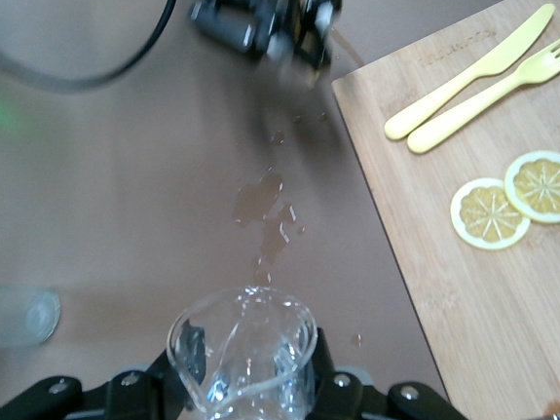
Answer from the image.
Along the optical axis, pixel (34, 26) is offset behind pixel (367, 131) by 11 inches.
The direct distance between pixel (34, 26) and pixel (447, 397) works out to 32 inches.
Seen from the camera, pixel (447, 397) lies at a depth of 12 inches.
The distance from the camera to pixel (535, 220) is 11 inches.
Depth comparison of pixel (464, 53) and pixel (195, 368): the farther is pixel (464, 53).
The depth at pixel (457, 333) is 12 inches.
A straight line from pixel (195, 368) to pixel (464, 53) would be 14 inches long.
